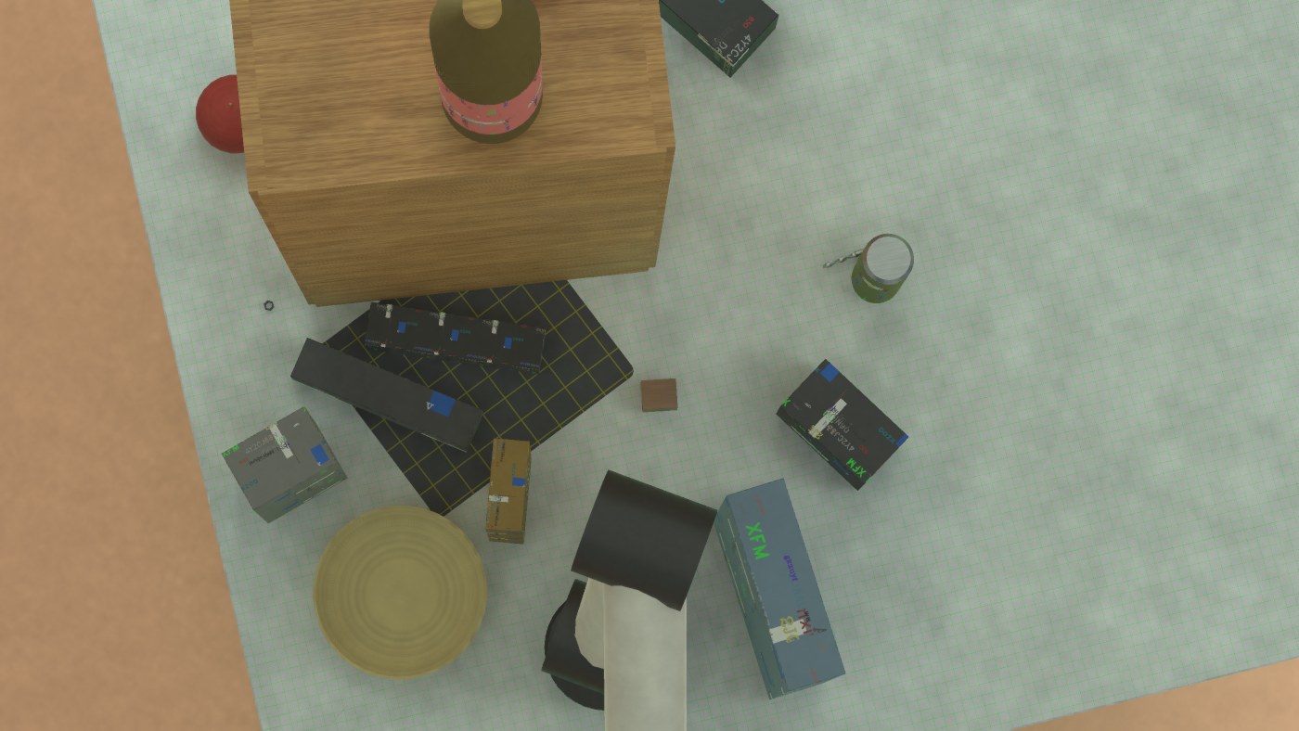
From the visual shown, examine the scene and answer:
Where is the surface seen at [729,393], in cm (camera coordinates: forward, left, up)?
(331.7, -8.5, -3.0)

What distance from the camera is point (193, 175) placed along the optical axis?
333.4 cm

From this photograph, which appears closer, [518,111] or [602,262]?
[518,111]

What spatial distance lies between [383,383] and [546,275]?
0.671ft

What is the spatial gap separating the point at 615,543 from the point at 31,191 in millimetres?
1711

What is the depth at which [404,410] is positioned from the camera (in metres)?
3.267

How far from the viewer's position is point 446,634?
3.262m

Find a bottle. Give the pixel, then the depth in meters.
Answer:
(488, 66), 2.456 meters

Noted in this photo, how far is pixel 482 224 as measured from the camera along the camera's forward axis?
295.3cm

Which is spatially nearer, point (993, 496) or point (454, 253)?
point (454, 253)

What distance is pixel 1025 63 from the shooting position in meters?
3.373

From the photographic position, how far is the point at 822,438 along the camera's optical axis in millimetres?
3243

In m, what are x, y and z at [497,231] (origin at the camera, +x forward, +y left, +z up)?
(2.996, 0.145, 0.128)

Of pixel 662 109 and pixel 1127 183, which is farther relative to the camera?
pixel 1127 183

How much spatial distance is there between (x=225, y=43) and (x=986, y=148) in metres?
0.822

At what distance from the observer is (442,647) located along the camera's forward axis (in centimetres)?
325.5

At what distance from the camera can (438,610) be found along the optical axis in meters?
3.274

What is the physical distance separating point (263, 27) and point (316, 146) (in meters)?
0.114
